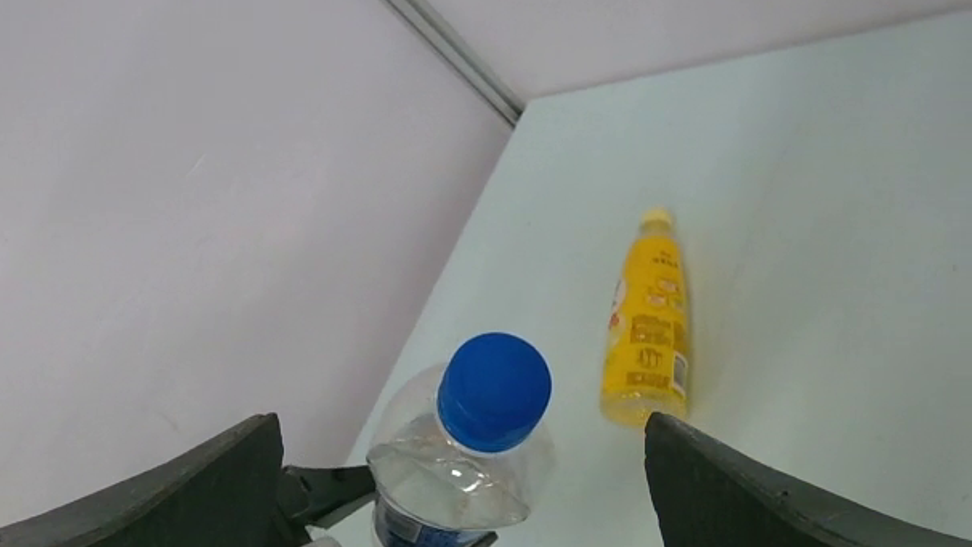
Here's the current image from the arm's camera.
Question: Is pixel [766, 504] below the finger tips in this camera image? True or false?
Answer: True.

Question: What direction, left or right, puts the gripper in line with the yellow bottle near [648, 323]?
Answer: right

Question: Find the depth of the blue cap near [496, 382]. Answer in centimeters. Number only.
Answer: 17.2

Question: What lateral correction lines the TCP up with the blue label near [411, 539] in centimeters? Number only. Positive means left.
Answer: 2.2

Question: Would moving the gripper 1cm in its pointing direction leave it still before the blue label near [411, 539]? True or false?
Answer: True.

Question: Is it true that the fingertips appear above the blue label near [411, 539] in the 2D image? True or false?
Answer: True.

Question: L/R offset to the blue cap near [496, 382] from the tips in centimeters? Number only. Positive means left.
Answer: -1.0

